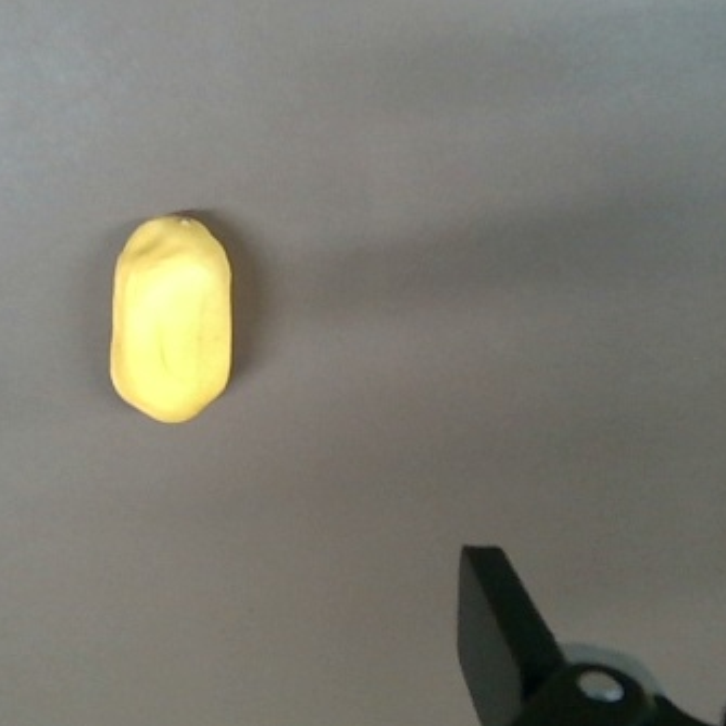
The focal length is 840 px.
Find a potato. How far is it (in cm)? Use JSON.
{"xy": [170, 317], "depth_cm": 34.9}
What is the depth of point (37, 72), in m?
0.367
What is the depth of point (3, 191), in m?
0.379
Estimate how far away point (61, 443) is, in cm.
40.4
